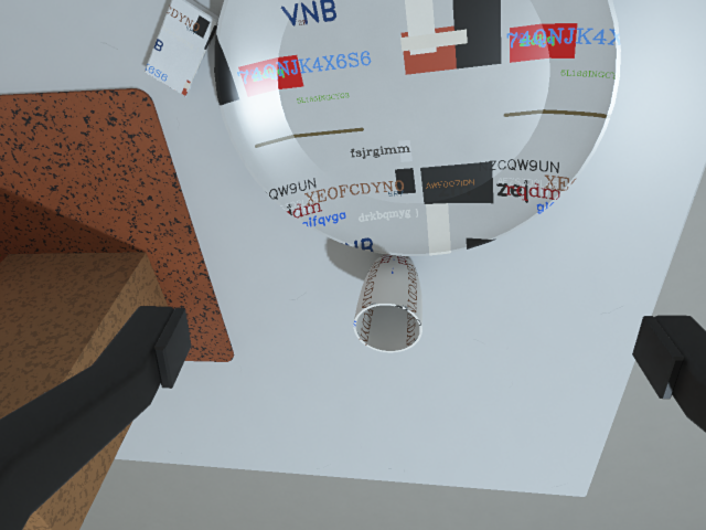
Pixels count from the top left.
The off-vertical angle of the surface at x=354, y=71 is 90°.
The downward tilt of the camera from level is 50°.
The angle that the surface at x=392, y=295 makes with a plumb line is 1°.
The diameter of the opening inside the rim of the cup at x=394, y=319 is 4.4 centimetres.
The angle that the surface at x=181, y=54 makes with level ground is 0°.
